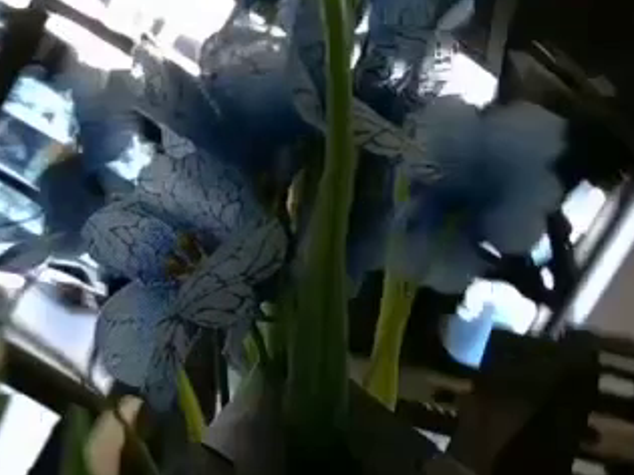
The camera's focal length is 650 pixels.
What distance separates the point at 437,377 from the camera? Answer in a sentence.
Relative to the camera, the point at 437,377 sits at a depth of 8.1 in.
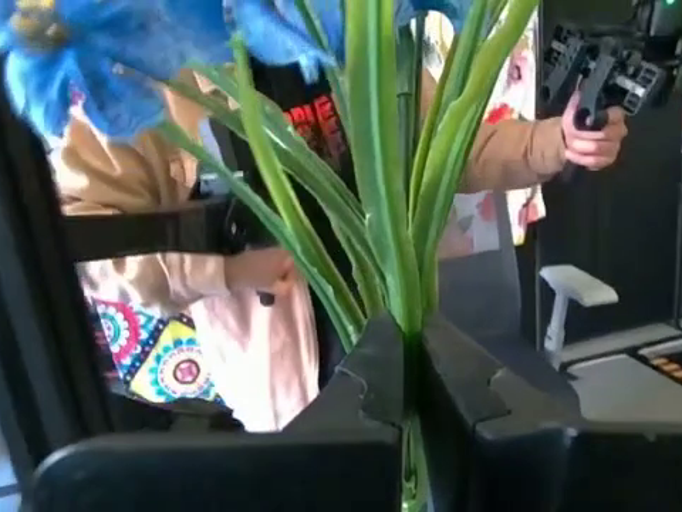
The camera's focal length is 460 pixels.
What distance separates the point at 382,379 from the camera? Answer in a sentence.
Relative to the camera, the point at 382,379 sits at a depth of 2.7 in.
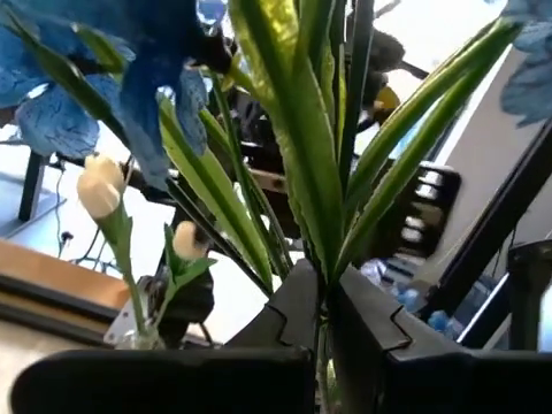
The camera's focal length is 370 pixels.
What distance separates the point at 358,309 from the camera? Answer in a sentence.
Relative to the camera, the point at 358,309 sits at a depth of 2.8 in.
